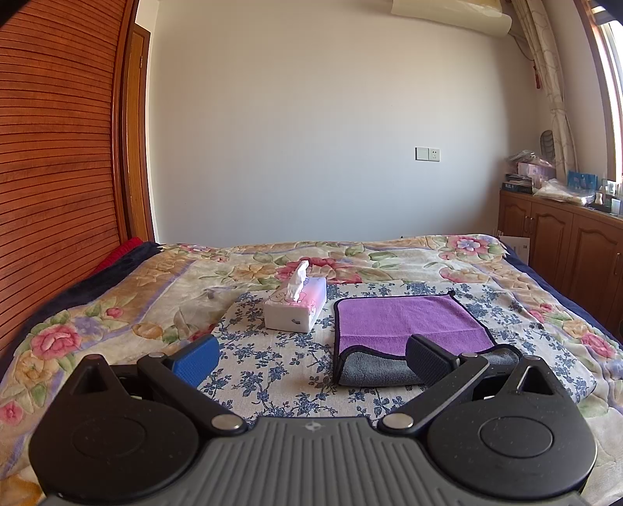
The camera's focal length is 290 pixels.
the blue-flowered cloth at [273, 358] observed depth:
44.9 cm.
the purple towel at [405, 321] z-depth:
53.6 cm.
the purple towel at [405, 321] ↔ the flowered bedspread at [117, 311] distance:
65.5 cm.
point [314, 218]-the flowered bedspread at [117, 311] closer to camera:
The flowered bedspread at [117, 311].
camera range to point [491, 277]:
78.3 cm.
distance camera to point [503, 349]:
38.0 cm.
